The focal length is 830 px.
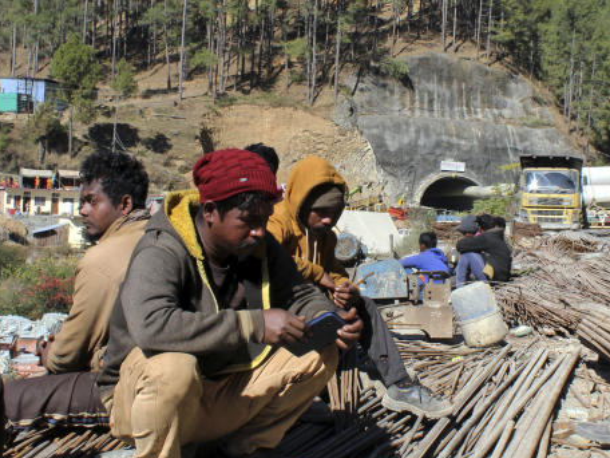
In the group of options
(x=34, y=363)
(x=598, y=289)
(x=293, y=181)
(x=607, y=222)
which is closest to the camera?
(x=293, y=181)

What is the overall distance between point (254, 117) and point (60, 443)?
1745 inches

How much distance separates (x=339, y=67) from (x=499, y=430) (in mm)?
48707

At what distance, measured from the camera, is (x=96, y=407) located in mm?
3746

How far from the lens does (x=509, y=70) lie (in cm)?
5435

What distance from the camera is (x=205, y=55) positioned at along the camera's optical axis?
5008 centimetres

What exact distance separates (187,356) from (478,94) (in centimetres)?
5033

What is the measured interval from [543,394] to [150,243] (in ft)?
9.94

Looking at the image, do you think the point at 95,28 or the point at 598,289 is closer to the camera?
the point at 598,289

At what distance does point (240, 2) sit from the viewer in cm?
5389

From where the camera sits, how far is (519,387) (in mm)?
5133

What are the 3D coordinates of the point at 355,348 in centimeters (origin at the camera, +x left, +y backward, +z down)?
(-27, -442, 63)

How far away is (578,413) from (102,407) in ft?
9.88

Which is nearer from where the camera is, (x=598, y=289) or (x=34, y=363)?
(x=34, y=363)

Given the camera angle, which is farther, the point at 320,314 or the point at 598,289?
the point at 598,289

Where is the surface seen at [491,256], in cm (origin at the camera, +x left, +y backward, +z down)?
(-205, -902, 30)

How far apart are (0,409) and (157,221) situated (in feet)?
2.89

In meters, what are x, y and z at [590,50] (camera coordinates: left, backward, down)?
(-19.22, -54.46, -12.03)

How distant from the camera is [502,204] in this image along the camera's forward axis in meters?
31.6

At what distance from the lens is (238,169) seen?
2898 mm

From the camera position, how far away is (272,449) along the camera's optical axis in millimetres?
3389

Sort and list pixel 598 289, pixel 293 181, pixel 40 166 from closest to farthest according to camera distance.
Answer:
pixel 293 181, pixel 598 289, pixel 40 166

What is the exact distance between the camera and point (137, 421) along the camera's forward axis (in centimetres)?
285
